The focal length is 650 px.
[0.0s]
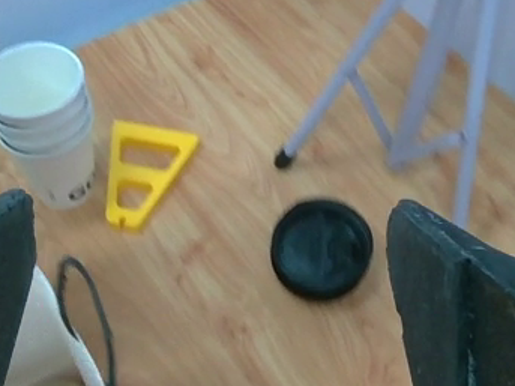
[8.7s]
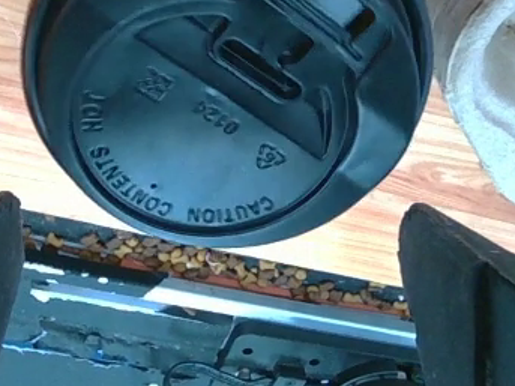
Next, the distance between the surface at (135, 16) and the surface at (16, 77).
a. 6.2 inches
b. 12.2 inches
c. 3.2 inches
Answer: a. 6.2 inches
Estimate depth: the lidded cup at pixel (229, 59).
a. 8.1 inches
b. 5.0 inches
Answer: b. 5.0 inches
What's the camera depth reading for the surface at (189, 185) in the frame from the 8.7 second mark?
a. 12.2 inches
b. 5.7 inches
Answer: b. 5.7 inches
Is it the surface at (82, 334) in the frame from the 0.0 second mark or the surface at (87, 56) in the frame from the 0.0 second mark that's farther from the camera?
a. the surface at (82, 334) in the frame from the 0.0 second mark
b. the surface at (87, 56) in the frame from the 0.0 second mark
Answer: b. the surface at (87, 56) in the frame from the 0.0 second mark
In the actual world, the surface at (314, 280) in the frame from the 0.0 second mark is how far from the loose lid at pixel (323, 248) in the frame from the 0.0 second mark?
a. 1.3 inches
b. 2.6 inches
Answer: a. 1.3 inches
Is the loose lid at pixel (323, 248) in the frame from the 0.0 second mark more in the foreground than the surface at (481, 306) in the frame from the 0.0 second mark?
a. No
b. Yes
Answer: a. No
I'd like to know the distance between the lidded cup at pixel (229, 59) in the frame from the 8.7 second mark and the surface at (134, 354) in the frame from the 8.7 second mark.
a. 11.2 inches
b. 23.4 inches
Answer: a. 11.2 inches
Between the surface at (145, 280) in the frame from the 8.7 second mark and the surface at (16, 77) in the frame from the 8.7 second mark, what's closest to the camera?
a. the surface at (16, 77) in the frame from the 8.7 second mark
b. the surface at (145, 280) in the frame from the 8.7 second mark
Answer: a. the surface at (16, 77) in the frame from the 8.7 second mark
